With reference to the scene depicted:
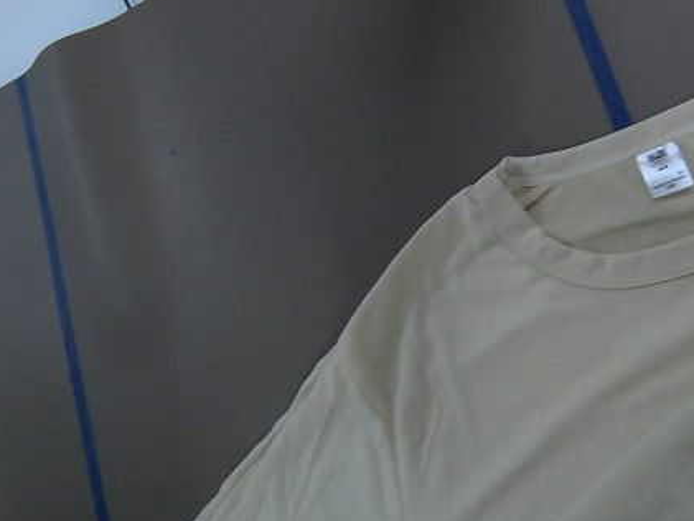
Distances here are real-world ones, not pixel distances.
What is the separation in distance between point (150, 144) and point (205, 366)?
0.515 feet

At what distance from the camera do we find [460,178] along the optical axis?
0.422m

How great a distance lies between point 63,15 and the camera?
28.69 inches

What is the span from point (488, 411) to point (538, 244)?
0.302 ft

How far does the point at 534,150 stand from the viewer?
40.2 centimetres

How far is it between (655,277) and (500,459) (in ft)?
0.403

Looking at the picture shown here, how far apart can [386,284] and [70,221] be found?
0.858 feet

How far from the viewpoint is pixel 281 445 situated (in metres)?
0.456

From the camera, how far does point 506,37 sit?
1.359 ft

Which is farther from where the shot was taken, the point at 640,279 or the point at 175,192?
the point at 175,192

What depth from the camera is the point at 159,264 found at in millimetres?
520

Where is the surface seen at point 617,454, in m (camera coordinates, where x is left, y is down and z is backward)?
(-0.132, 0.095, -0.365)

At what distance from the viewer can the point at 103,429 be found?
0.530m

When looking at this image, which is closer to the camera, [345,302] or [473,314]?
[473,314]

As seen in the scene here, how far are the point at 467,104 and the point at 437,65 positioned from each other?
0.102 feet

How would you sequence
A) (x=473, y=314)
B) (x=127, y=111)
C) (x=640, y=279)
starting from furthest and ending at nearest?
(x=127, y=111) > (x=473, y=314) > (x=640, y=279)

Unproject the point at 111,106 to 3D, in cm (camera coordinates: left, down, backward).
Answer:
(16.4, -10.8, -55.1)

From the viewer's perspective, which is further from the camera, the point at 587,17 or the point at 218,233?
the point at 218,233

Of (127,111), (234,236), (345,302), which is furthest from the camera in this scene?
(127,111)

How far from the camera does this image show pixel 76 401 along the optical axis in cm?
54.4

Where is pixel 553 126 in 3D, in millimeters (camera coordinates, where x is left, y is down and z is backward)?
(-110, -72, -398)

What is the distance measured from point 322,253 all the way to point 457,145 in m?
0.104

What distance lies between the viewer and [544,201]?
0.397 metres
